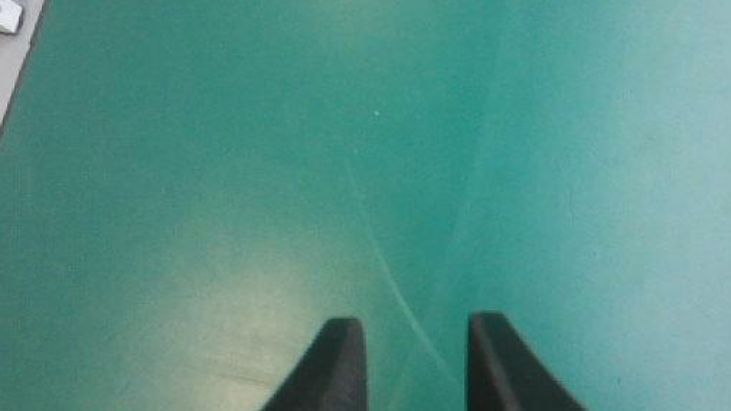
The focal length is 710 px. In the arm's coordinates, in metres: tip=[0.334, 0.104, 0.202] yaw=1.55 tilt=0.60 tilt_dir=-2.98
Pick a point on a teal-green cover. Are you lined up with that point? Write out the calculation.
Teal-green cover: pixel (601, 85)
Going straight down, the gripper lands at: (459, 355)
Error right in the image ≈ 0.051 m
Error up in the image ≈ 0.087 m
Image right, in the arm's axes = (cos(yaw), sin(yaw)) = (cos(1.55), sin(1.55)) = (0.021, 1.000)
Image up, in the arm's axes = (-sin(yaw), cos(yaw)) = (-1.000, 0.021)
Move = error right × image right + error up × image up = 0.051 × (0.021, 1.000) + 0.087 × (-1.000, 0.021) = (-0.086, 0.053) m
Goal = tip + move = (0.334, 0.104) + (-0.086, 0.053) = (0.248, 0.157) m
Length of the move = √((-0.086)² + 0.053²) = 0.101 m
Lined up (within 0.02 m)? 0.101 ≥ 0.02, so no
